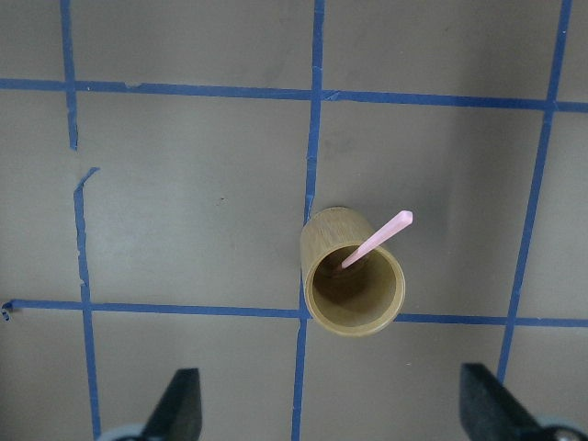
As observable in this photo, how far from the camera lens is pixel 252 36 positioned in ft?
1.339

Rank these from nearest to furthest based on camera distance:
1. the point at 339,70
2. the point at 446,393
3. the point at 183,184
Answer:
the point at 339,70 → the point at 183,184 → the point at 446,393

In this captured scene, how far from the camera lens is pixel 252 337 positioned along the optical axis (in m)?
0.487

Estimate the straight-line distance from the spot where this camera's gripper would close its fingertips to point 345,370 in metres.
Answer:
0.361

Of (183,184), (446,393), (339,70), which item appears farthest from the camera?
(446,393)

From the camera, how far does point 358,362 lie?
1.624 ft

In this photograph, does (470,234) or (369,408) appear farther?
(369,408)

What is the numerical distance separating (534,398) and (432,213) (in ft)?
0.884

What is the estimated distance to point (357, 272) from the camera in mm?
436

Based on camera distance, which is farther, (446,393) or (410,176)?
(446,393)

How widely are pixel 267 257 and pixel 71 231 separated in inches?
8.38

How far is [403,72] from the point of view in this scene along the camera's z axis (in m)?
0.417

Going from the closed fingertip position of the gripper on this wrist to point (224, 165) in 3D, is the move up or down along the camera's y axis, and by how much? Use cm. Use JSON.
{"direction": "up", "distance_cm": 11.4}

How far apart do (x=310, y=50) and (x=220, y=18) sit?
0.295 feet

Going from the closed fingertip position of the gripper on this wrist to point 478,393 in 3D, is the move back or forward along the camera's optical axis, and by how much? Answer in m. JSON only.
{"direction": "back", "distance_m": 0.028}

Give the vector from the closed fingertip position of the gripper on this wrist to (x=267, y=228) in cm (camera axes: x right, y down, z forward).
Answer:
(-4.5, -4.9, 29.6)

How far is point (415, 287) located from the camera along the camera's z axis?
0.473m

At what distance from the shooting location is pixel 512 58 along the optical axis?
0.414m

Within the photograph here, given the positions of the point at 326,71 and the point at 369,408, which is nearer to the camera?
the point at 326,71

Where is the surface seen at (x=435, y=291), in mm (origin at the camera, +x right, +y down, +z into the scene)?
(152, 83, 474)

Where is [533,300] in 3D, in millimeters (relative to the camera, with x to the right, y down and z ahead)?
(264, 94, 477)

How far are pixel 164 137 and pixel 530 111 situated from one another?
37.0 cm

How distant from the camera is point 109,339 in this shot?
19.18 inches

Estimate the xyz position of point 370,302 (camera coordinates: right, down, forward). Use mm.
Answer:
(63, 76, 377)

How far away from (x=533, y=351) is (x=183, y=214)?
0.429 metres

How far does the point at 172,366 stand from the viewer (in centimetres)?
49.6

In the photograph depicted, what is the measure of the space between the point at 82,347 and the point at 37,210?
165mm
